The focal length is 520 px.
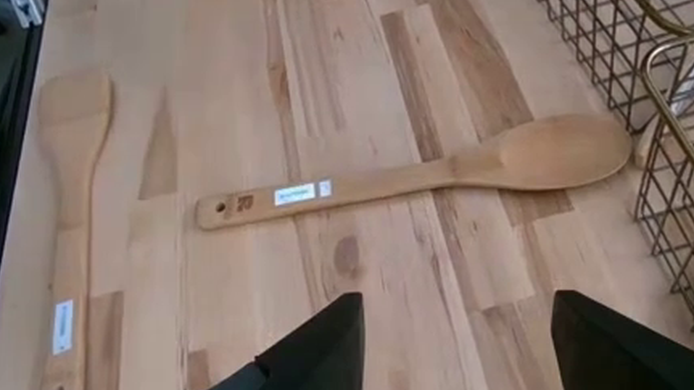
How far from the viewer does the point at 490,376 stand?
285mm

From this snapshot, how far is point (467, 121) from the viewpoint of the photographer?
38.3 centimetres

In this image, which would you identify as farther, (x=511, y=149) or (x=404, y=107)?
(x=404, y=107)

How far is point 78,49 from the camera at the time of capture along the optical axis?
1.718 feet

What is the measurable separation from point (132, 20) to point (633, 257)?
0.486 meters

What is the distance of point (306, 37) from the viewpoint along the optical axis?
46.9 centimetres

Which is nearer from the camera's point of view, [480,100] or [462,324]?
[462,324]

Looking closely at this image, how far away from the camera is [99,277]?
382 mm

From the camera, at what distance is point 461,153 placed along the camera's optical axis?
36.9 centimetres

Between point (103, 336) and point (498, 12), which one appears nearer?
point (103, 336)

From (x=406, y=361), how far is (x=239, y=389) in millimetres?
251

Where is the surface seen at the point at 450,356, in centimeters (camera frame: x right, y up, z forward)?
(6.1, -9.5, 29.7)

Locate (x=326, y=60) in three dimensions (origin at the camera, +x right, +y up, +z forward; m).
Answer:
(-0.015, 0.112, 0.448)

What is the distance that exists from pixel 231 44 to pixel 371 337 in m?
0.300

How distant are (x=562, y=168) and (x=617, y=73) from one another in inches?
3.99

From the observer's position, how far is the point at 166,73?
481 mm

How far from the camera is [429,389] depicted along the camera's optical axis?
29.0cm
